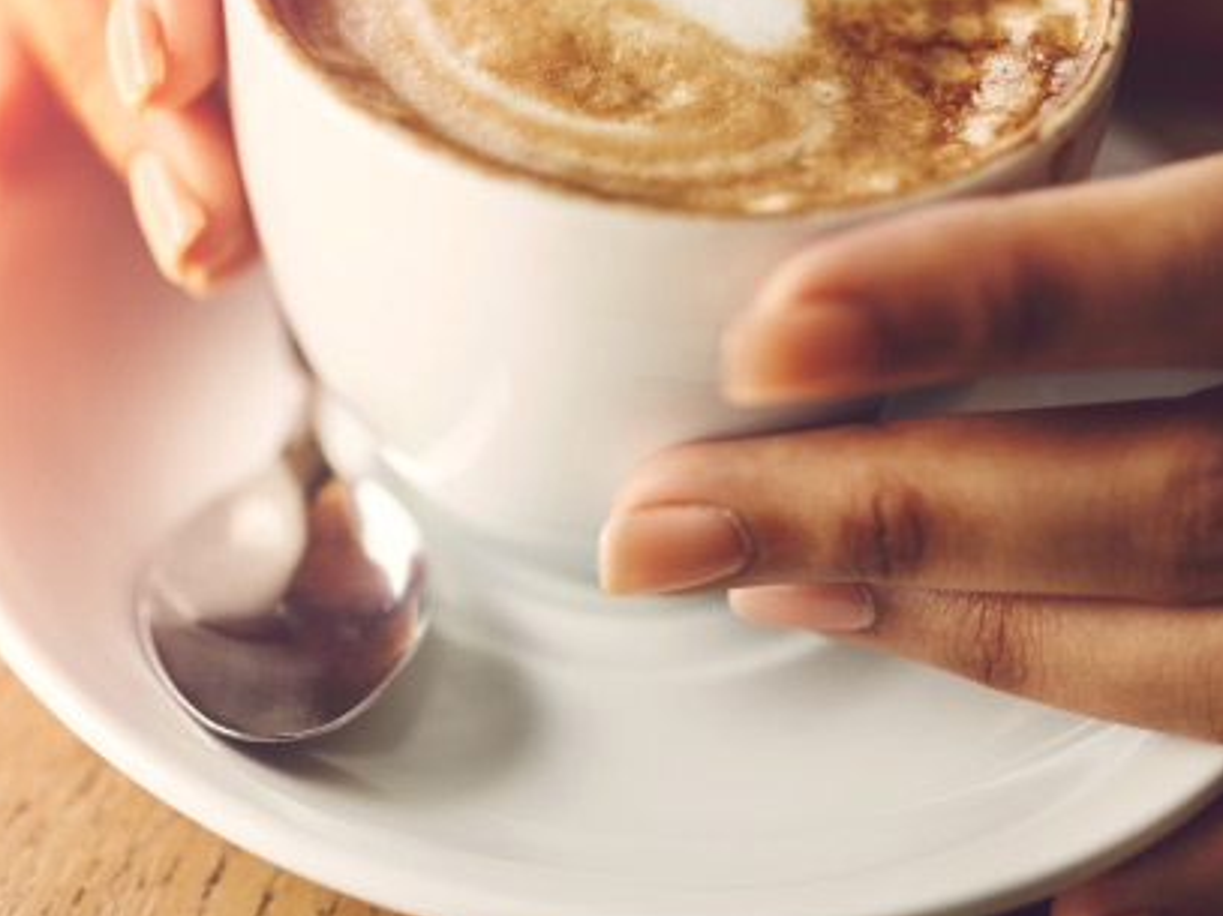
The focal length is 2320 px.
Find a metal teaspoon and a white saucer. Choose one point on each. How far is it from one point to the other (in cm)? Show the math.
Metal teaspoon: at (286, 599), depth ≈ 25.4 cm
White saucer: at (503, 680), depth ≈ 25.3 cm
Difference across the image ≈ 2.5 cm
Depth difference = 25.4 - 25.3 = 0.1 cm
Straight-line distance = √(difference across the image² + depth difference²) = √(2.5² + 0.1²) = 2.5 cm
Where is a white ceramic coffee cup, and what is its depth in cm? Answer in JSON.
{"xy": [539, 268], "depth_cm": 23.2}
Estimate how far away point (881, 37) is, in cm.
26.6
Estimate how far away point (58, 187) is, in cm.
30.4
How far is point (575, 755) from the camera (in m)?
0.244
